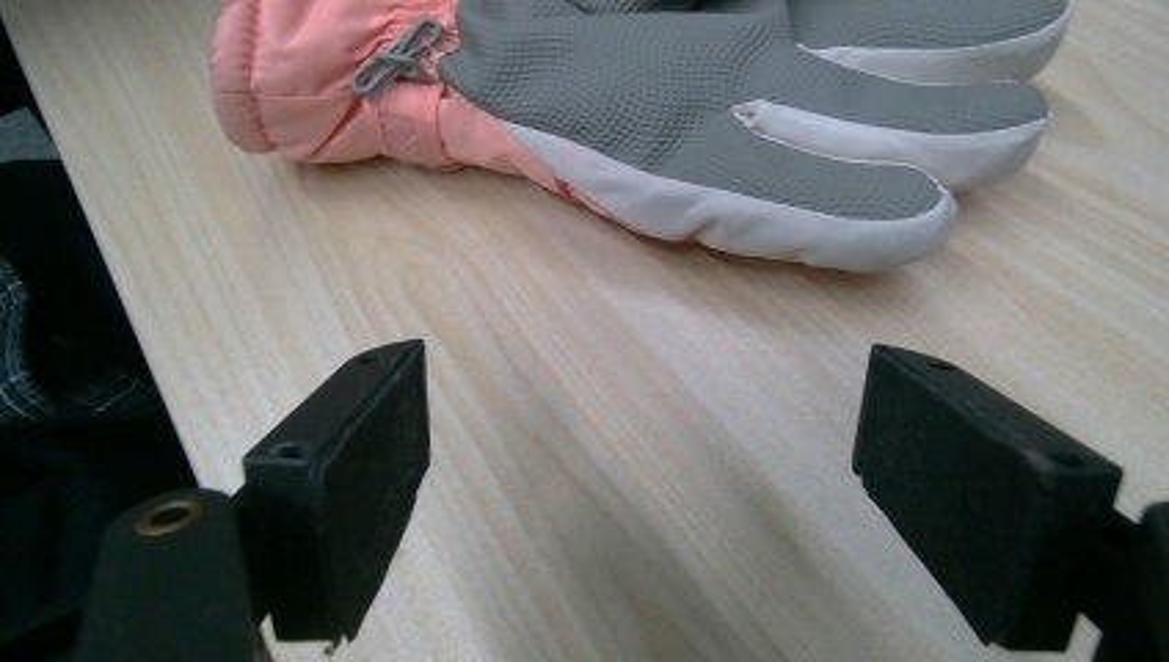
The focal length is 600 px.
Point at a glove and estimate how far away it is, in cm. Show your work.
Location: (687, 119)
Endpoints: (227, 135), (1040, 135)
Size in pixels = 1040 - 227 = 813 px
Real size: about 20.0 cm
Depth = focal length * real size / size in pixels = 600 * 20.0 / 813 = 14.8 cm
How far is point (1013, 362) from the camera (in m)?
0.135
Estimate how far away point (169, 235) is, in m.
0.183
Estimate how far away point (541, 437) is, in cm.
14.0
